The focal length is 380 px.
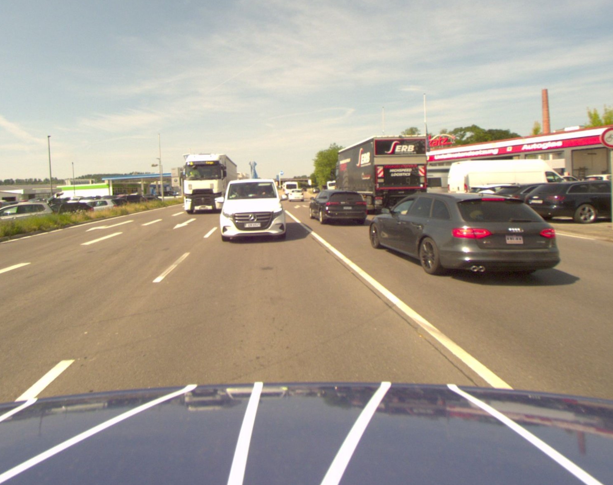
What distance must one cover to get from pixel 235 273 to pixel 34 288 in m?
3.72

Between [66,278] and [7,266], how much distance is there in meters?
2.70

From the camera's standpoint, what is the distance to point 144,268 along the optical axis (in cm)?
808

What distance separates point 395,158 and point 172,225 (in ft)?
35.4

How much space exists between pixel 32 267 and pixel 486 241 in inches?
370

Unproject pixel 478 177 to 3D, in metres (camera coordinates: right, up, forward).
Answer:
(9.06, 3.58, 21.42)

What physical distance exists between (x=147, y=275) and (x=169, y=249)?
3.27 m

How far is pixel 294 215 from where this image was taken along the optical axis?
70.1 feet

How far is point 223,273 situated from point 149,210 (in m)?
24.2

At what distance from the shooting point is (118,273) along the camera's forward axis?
770 cm

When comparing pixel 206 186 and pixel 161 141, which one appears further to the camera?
pixel 161 141

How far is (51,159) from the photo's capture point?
34.1 metres

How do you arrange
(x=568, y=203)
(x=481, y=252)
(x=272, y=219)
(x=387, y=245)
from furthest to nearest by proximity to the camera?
(x=568, y=203)
(x=272, y=219)
(x=387, y=245)
(x=481, y=252)

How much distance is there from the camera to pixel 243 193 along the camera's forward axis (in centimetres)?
1255

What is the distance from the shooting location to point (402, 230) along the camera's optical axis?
7.85 metres

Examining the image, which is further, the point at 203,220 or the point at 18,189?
the point at 18,189

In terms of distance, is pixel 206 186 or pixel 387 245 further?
pixel 206 186

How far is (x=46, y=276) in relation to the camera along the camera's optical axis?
24.4 feet

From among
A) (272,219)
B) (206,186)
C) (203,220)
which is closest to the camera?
(272,219)

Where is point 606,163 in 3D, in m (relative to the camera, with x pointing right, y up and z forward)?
(26.97, 7.47, 37.57)

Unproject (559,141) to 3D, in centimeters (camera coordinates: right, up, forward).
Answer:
(2142, 888, 3472)

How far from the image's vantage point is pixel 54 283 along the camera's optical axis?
22.3ft

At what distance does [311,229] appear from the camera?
47.8 feet
